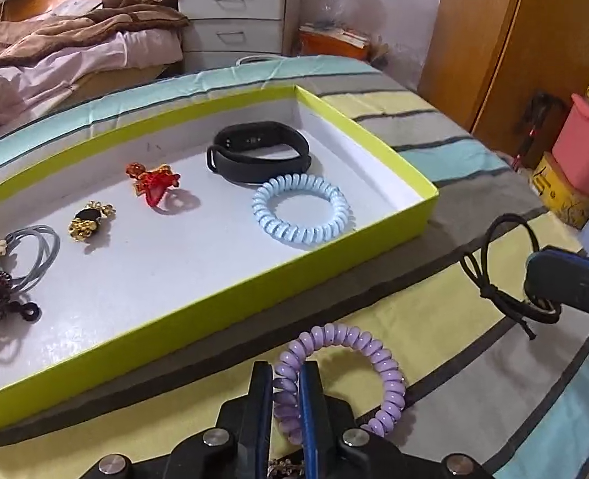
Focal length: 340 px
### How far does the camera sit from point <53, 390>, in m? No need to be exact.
About 0.10 m.

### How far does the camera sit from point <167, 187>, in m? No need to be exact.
About 0.18 m.

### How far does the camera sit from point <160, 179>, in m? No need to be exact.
About 0.18 m.

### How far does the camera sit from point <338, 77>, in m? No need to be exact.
About 0.35 m.

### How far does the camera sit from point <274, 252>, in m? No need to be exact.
About 0.17 m.

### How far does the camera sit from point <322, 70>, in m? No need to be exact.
About 0.37 m.

